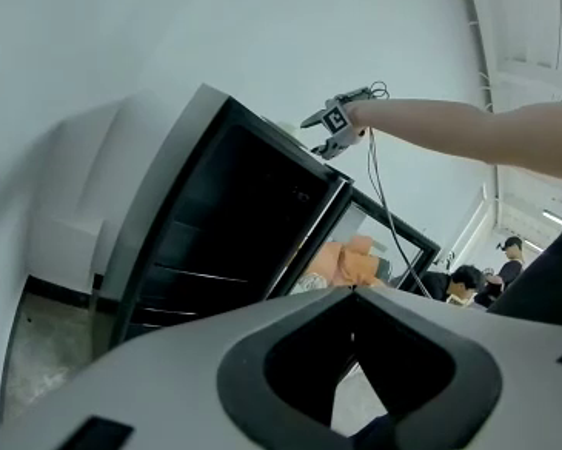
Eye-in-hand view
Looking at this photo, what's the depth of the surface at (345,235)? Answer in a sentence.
The camera depth at the surface at (345,235) is 60.1 cm.
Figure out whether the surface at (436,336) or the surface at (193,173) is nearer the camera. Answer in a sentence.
Of the surface at (193,173) and the surface at (436,336), the lower depth value goes to the surface at (436,336).
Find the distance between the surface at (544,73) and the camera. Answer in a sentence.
The distance between the lens and the surface at (544,73) is 82.5 cm.
